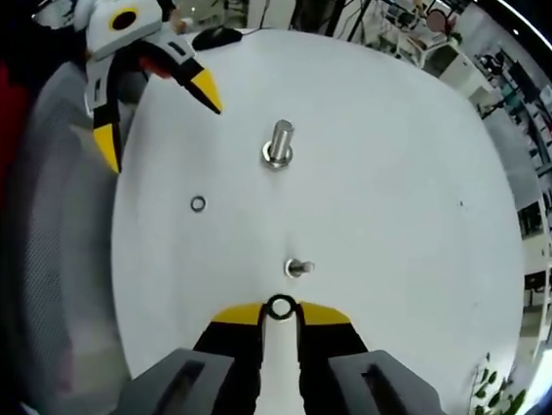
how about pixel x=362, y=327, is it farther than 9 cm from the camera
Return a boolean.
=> true
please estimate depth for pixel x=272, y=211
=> about 23.2 cm
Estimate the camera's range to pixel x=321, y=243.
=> about 22.9 cm
